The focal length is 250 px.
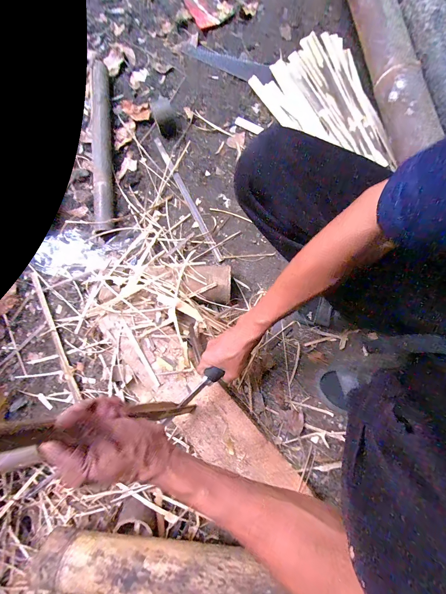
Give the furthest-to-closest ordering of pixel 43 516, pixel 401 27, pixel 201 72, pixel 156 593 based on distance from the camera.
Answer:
pixel 201 72
pixel 401 27
pixel 43 516
pixel 156 593

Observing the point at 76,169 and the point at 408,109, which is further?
the point at 76,169

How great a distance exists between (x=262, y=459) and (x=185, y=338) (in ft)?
0.928

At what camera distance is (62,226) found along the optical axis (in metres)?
0.633

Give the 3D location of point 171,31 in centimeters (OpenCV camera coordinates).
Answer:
(-15.1, -78.0, 74.3)

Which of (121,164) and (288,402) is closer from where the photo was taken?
(288,402)

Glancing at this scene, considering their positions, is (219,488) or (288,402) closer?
(219,488)

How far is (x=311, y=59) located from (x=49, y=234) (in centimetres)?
78.8

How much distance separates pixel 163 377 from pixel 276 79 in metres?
0.816

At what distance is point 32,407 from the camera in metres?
0.563

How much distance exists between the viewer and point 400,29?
0.566m

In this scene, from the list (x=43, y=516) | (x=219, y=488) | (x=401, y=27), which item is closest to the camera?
(x=219, y=488)

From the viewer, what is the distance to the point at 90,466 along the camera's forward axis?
8.69 inches

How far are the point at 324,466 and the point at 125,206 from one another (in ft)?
2.475

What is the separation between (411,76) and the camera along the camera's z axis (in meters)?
0.543

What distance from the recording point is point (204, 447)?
1.635 ft

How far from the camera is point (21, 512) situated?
51.8 cm

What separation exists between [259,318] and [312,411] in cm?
32.9

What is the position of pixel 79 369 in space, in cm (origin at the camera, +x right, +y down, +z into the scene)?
(-32.6, 16.5, 57.7)

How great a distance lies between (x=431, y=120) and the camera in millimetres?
527

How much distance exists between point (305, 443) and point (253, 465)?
0.407 feet

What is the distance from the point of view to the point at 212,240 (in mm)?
622

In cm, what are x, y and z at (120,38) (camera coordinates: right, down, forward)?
(-30.4, -76.3, 74.7)
